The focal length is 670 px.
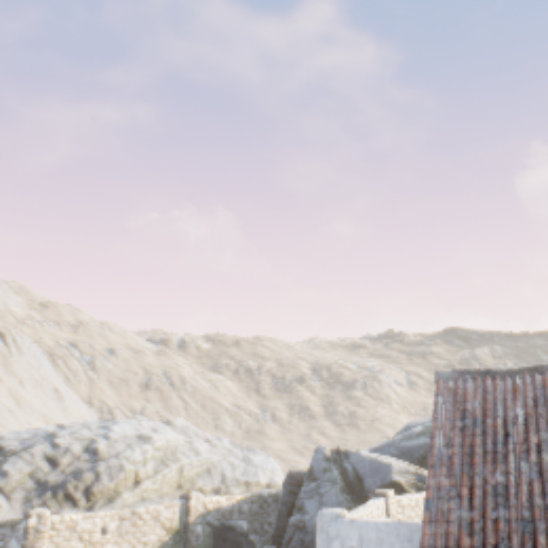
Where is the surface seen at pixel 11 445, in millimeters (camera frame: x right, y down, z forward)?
(-12009, 8071, 37177)

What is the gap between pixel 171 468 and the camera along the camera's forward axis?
117 ft

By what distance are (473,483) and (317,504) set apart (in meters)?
16.9

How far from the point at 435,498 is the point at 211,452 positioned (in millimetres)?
29739

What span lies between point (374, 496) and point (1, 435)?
23.2 metres

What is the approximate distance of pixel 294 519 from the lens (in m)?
26.9

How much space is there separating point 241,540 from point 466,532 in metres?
20.9

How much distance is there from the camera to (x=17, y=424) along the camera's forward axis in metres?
75.3

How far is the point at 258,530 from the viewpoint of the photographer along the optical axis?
30.8 meters

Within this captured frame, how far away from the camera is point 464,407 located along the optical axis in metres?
12.4

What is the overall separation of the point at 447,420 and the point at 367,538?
6043mm

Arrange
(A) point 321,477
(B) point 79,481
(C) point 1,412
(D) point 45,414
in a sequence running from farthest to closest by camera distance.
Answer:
(D) point 45,414 > (C) point 1,412 > (B) point 79,481 > (A) point 321,477

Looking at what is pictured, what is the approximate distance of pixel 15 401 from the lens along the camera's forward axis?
280ft

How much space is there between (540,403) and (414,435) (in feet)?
67.8

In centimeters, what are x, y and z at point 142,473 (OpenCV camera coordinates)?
(-557, 912, 3467)

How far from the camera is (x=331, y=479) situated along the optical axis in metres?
28.0

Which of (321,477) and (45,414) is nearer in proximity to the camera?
(321,477)

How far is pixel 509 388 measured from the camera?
40.9 ft

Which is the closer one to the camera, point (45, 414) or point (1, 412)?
point (1, 412)

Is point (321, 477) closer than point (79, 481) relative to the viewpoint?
Yes

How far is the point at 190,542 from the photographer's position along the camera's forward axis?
28.3 meters

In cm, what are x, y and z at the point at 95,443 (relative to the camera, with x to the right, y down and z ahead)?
(-798, 799, 3621)

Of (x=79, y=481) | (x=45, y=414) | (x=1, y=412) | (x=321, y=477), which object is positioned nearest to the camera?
(x=321, y=477)
